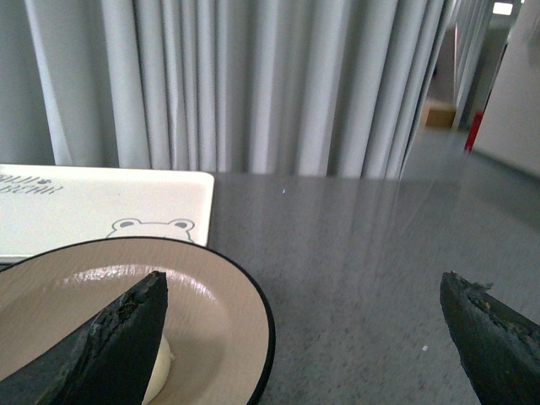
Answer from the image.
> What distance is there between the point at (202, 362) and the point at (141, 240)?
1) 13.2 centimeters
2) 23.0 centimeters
1
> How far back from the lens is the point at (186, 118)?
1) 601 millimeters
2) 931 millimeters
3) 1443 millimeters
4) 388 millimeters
1
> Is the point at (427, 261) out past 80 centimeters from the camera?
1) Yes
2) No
2
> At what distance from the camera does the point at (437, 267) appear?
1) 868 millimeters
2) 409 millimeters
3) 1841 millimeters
2
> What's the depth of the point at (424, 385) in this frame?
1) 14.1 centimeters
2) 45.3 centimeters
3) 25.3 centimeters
3
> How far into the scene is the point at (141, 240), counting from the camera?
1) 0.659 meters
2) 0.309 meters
2
